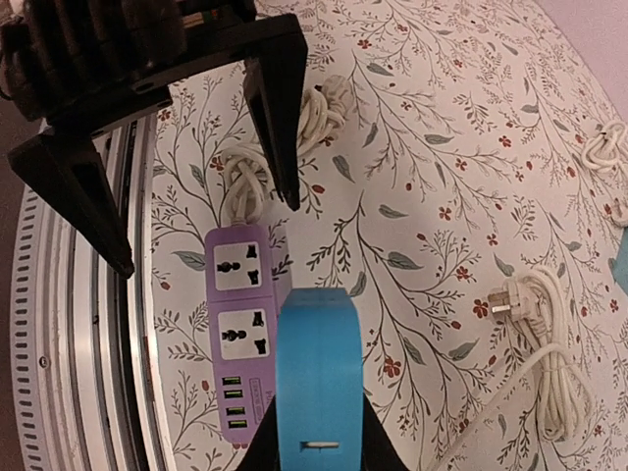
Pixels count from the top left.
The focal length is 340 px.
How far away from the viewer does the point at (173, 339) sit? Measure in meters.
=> roughly 0.242 m
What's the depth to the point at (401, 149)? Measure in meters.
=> roughly 0.316 m
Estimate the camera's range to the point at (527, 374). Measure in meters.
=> roughly 0.247 m
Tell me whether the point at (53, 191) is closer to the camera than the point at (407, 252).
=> yes
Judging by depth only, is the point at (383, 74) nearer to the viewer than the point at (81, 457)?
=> no
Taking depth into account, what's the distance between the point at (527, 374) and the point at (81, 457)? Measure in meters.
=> roughly 0.407 m
